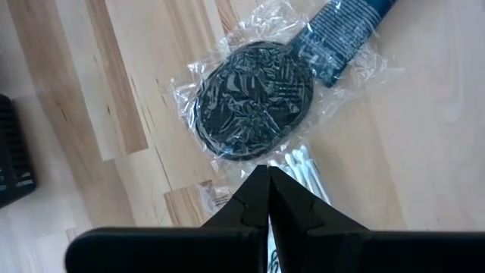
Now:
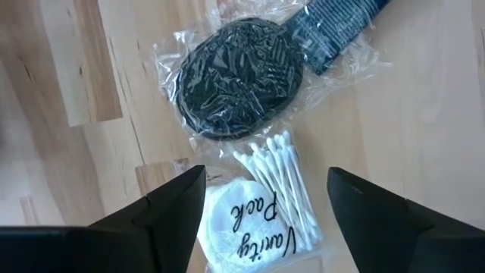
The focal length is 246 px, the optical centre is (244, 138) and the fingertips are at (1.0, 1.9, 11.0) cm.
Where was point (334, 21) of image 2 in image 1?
[338, 34]
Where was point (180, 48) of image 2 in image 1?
[195, 78]
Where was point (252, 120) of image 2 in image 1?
[269, 138]
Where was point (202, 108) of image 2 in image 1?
[220, 132]
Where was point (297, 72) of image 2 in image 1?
[307, 87]
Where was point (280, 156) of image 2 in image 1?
[300, 171]
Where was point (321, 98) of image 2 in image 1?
[335, 109]
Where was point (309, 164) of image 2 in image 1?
[330, 176]
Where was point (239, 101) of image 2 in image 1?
[254, 122]
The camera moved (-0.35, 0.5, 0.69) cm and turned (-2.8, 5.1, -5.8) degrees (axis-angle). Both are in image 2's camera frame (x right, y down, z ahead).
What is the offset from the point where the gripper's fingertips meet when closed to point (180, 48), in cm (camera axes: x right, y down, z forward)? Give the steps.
Match in image 1: (195, 78)
Lens distortion: small
Corrected for the turn = (195, 78) rotated by (2.8, -5.1, 5.8) degrees = (178, 58)
Shift in y = 58 - 48 = 10 px
Pixels from centre = 58 - 138 = -80 px
Depth = (focal length * move down - pixels from centre * move ahead) / shift = (246 * 0.5 - (-80) * 0.69) / 10 = (123 - (-55.2)) / 10 = 178.2 / 10 = 17.8 cm
Right of the camera = (x - centre x) * depth / focal length = (180 - 244) * 17.8 / 246 = -4.6 cm
Down from the camera = (y - centre y) * depth / focal length = (48 - 138) * 17.8 / 246 = -6.5 cm
Offset = (right, down, depth) - fingertips = (-4.6, -6.5, 17.8) - (1.0, 1.9, 11.0) = (-5.6, -8.4, 6.8) cm
Is that point where the fingertips would close? no
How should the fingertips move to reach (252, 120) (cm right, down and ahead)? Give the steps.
Match in image 1: (269, 138)
Lens distortion: small
Corrected for the turn = (269, 138) rotated by (2.8, -5.1, 5.8) degrees = (248, 127)
Shift in y = 127 - 120 = 7 px, too small to triangulate
Estimated depth ≈ 17.7 cm
Right of the camera = (x - centre x) * depth / focal length = (252 - 244) * 17.7 / 246 = 0.6 cm
Down from the camera = (y - centre y) * depth / focal length = (120 - 138) * 17.7 / 246 = -1.3 cm
Offset = (right, down, depth) - fingertips = (0.6, -1.3, 17.7) - (1.0, 1.9, 11.0) = (-0.4, -3.2, 6.7) cm
Is that point where the fingertips would close? no
